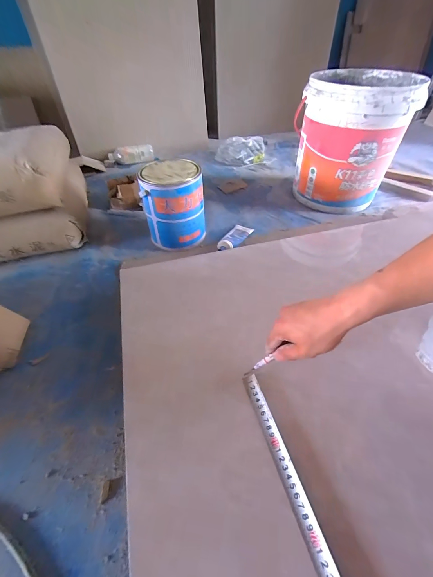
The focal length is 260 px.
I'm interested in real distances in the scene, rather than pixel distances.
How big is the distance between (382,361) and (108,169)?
46.81 inches

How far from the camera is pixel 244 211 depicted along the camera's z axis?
2.915 feet

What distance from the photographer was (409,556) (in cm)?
28.3

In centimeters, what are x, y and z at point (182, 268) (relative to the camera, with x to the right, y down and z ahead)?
(-7.9, -4.6, 60.4)

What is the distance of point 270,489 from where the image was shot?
327mm

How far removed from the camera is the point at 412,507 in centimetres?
32.0

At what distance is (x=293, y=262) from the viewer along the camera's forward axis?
62.9 cm

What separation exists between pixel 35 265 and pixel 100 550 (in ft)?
2.146

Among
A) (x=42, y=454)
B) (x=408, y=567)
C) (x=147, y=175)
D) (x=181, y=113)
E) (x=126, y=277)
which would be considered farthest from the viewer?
(x=181, y=113)

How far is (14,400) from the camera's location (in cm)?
46.9

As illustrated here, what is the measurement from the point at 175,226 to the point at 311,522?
2.070 ft

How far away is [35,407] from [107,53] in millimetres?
1320

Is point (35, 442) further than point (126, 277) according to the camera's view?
No

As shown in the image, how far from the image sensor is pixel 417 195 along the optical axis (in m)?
0.924

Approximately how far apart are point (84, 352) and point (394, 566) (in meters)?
0.542

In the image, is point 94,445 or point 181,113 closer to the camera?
point 94,445

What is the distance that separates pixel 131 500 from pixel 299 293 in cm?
44.7

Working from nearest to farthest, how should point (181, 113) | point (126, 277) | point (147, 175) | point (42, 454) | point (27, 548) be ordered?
point (27, 548) < point (42, 454) < point (126, 277) < point (147, 175) < point (181, 113)

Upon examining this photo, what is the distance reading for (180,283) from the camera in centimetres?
57.1

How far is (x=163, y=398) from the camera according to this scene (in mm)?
410

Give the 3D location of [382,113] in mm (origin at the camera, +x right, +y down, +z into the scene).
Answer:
(416, -439, 657)

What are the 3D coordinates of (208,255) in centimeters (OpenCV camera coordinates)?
(-2.0, -8.1, 64.3)

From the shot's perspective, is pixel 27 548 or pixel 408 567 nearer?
pixel 408 567
